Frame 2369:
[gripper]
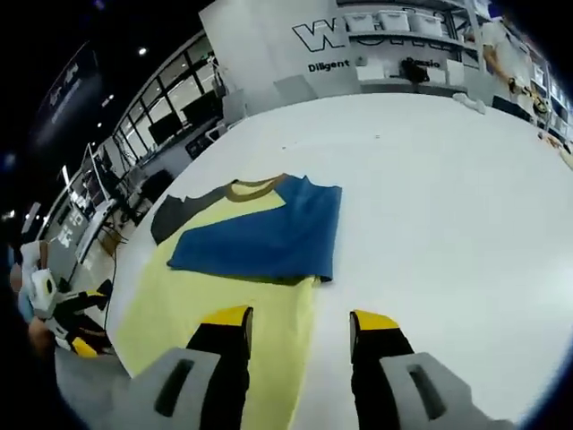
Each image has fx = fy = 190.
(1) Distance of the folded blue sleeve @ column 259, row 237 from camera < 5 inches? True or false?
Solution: False
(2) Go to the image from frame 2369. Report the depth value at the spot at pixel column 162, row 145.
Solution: Estimated at 80 inches.
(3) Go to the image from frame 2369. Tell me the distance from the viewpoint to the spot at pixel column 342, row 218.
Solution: Its depth is about 9 inches.
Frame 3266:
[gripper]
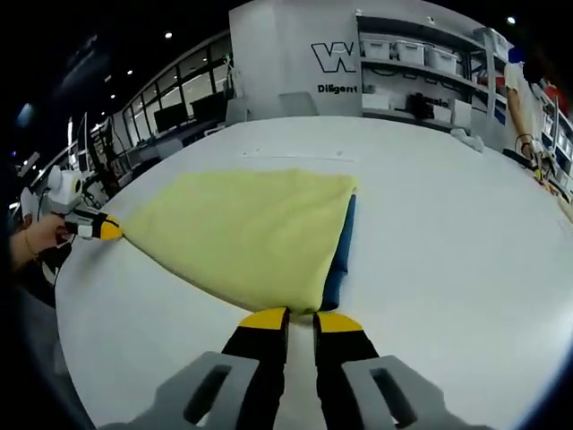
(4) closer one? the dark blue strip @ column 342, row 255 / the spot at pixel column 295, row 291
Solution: Looks like the spot at pixel column 295, row 291.
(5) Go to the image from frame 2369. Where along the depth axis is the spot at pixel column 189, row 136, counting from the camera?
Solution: Its depth is about 69 inches.
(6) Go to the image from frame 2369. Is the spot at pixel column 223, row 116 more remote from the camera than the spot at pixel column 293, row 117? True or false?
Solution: True
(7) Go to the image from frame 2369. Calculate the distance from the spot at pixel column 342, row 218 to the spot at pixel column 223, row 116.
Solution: 100 inches or so.
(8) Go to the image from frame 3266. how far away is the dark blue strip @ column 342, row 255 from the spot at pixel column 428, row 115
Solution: Around 80 inches.
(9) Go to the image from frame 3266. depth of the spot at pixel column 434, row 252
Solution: About 6 inches.
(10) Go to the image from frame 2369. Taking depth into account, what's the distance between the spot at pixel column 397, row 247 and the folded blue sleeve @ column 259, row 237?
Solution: That's roughly 7 inches.
